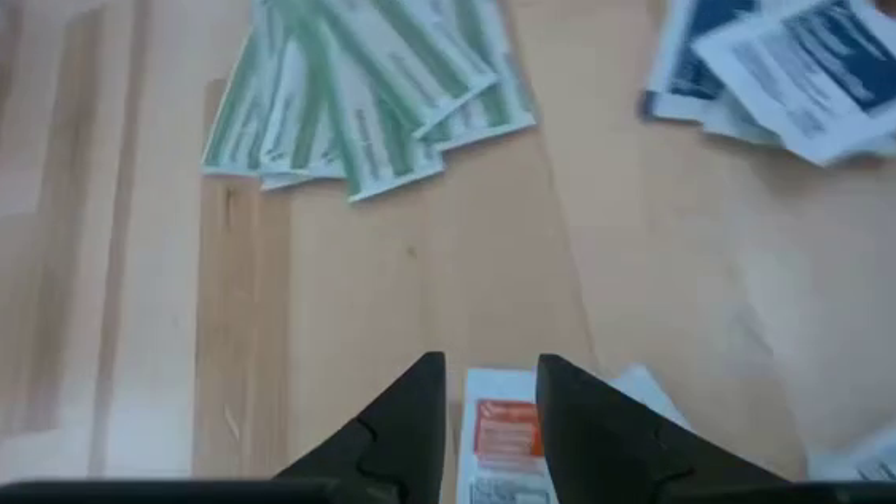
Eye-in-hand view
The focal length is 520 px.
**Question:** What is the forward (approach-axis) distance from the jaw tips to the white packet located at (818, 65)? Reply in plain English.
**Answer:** The forward distance from the fingertips along the tool axis to the white packet located at (818, 65) is 6.3 cm.

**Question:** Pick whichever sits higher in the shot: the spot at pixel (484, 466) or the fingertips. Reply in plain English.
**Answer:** In the shot, the fingertips appear higher than the spot at pixel (484, 466).

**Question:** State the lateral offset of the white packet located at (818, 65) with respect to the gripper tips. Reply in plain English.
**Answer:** Lining my fingers up with the white packet located at (818, 65) takes a sideways move of 9.6 cm right.

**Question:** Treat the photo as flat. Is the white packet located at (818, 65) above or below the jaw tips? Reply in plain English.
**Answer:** The white packet located at (818, 65) appears above the jaw tips in the photo.

